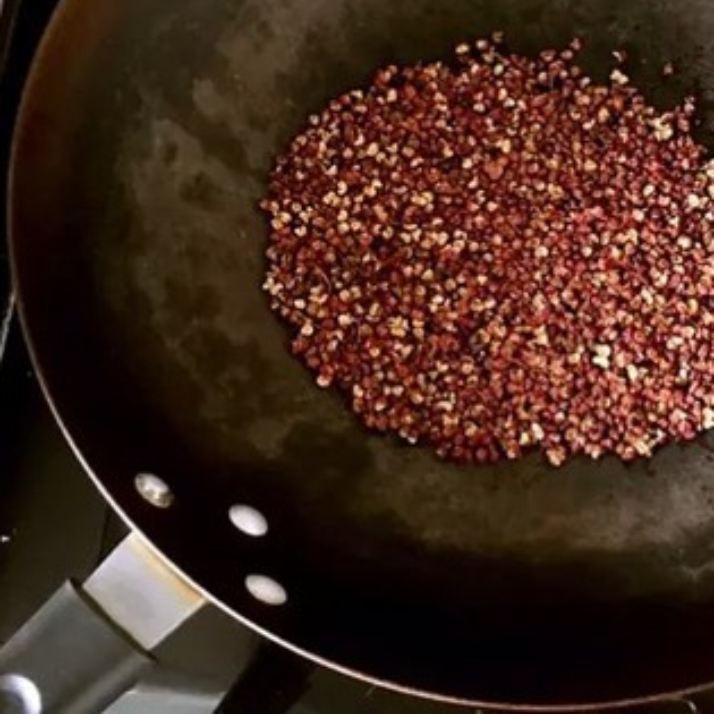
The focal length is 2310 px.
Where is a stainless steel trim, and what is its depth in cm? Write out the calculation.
Pixel: (141, 592)
Edge pixels: (103, 561), (182, 624)
Size in the image = √((182 − 103)² + (624 − 561)²) = 101 px
Physical size ≈ 2.8 cm
Distance = focal length × physical size ÷ size in the image = 2310 × 2.8 ÷ 101 = 64.0 cm
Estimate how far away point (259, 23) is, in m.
0.738
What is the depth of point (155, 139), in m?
0.707
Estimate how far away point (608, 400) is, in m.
0.730
